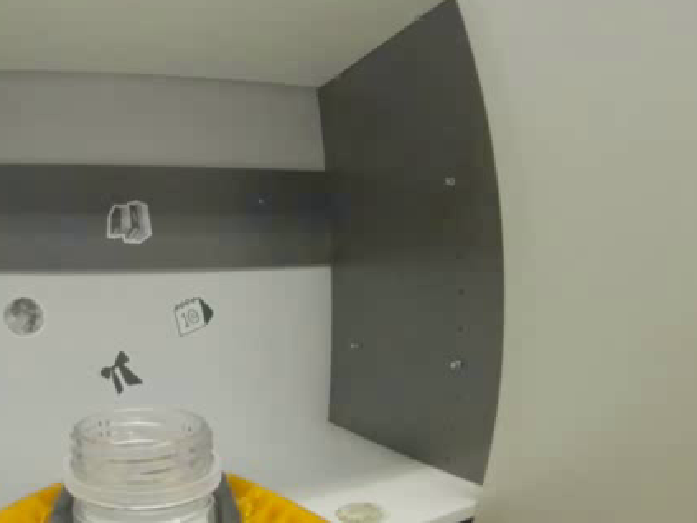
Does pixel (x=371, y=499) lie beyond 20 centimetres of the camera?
Yes.
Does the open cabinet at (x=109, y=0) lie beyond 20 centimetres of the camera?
Yes.
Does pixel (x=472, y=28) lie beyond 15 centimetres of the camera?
Yes.
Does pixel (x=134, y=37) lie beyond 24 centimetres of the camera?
Yes.
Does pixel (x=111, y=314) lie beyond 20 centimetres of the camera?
Yes.
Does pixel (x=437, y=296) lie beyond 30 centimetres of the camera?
Yes.
